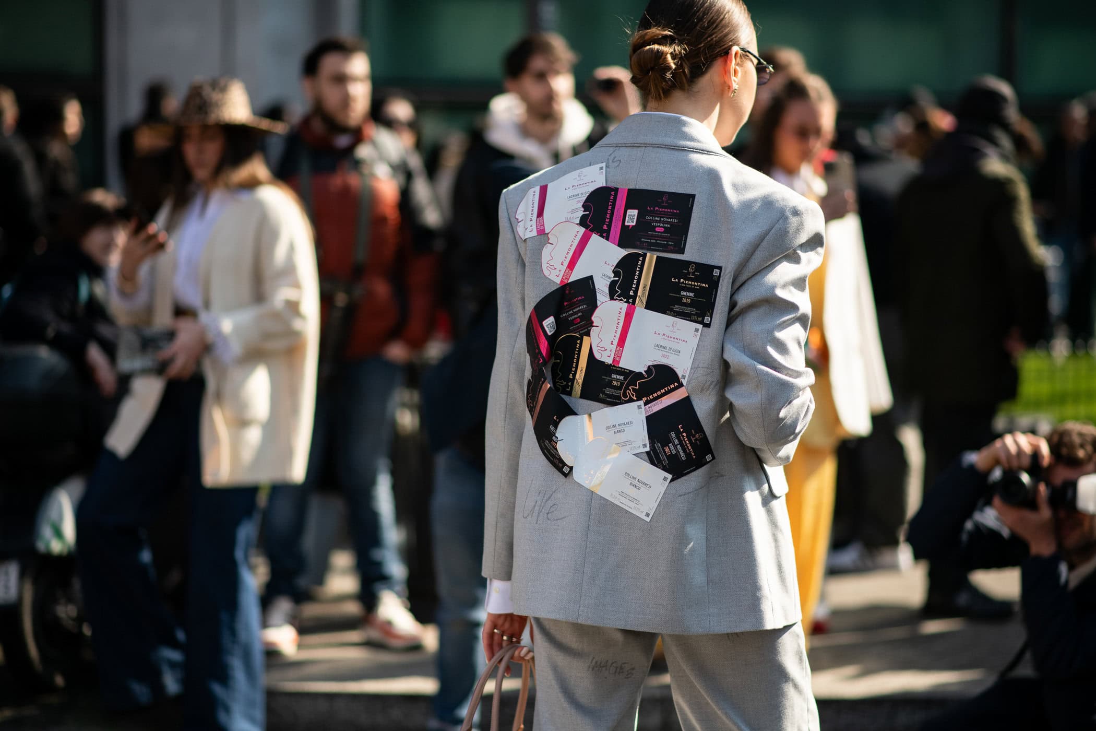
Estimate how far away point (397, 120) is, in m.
8.02
